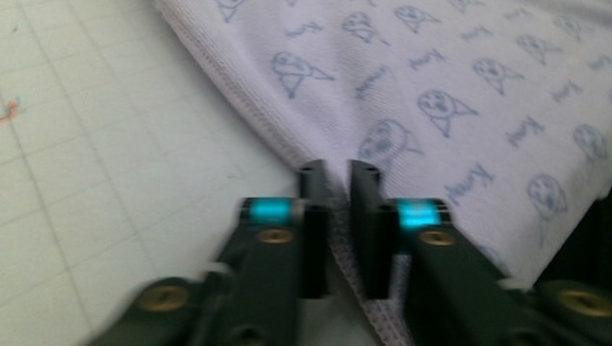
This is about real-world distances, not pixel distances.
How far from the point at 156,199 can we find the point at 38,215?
3.5 cm

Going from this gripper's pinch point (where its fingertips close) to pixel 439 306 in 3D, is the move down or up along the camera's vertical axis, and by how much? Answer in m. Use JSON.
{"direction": "down", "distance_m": 0.017}

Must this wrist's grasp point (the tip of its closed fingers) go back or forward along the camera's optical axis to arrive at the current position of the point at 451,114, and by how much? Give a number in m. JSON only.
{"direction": "forward", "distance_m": 0.040}

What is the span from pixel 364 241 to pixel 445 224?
0.066 feet

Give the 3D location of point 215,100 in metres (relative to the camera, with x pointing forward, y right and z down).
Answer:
(0.130, -0.037, -0.030)

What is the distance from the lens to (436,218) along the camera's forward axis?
77 millimetres

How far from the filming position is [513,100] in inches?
6.77

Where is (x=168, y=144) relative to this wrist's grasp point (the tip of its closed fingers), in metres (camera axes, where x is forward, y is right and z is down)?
(0.007, -0.063, -0.017)

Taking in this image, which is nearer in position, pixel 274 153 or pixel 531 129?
pixel 274 153

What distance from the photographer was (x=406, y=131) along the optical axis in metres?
0.13

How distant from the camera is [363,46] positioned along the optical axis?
0.546 ft

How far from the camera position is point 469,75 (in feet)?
0.58

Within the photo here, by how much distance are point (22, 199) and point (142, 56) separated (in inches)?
3.08

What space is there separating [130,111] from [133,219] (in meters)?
0.05

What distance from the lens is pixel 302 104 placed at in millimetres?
127

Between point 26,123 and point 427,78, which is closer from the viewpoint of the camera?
point 26,123

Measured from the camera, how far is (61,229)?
96 millimetres

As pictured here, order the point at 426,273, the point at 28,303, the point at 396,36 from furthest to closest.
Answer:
the point at 396,36, the point at 28,303, the point at 426,273

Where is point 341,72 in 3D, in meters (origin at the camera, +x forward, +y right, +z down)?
(0.150, 0.018, -0.047)

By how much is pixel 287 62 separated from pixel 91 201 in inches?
3.80

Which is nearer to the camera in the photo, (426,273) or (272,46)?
(426,273)

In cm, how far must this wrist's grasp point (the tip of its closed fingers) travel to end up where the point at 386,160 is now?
2.3

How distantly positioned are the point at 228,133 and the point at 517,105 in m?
0.15

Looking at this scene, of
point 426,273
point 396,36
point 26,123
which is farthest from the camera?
point 396,36

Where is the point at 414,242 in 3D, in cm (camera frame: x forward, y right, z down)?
(6.8, 2.4, 1.5)

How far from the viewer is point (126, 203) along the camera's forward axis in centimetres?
10.4

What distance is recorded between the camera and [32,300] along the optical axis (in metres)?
0.09
